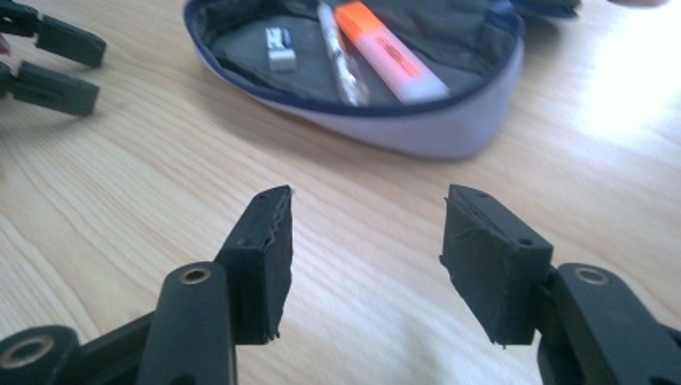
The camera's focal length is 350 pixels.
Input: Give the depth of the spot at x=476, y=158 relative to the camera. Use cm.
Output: 18.8 centimeters
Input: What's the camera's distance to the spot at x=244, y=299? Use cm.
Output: 7.2 centimeters
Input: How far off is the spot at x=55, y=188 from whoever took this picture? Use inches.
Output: 7.7 inches
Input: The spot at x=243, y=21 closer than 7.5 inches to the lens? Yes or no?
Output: No
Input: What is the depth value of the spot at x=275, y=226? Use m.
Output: 0.080 meters
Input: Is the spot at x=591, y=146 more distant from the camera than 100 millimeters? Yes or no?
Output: Yes
